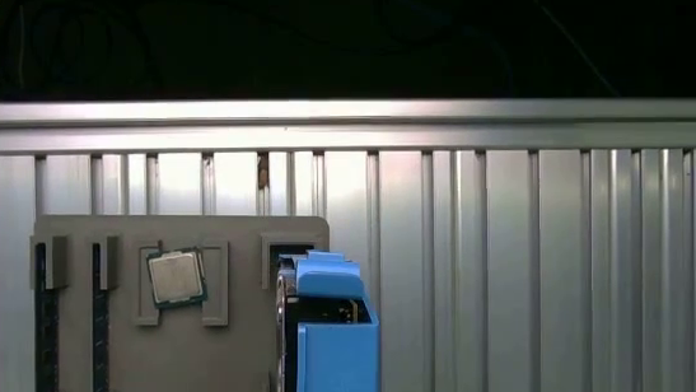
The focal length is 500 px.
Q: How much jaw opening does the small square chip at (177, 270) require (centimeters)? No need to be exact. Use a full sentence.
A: The estimated width of the small square chip at (177, 270) is 4 cm.
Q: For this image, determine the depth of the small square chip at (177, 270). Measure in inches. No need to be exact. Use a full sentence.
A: The small square chip at (177, 270) has a depth from the camera of 13 in.
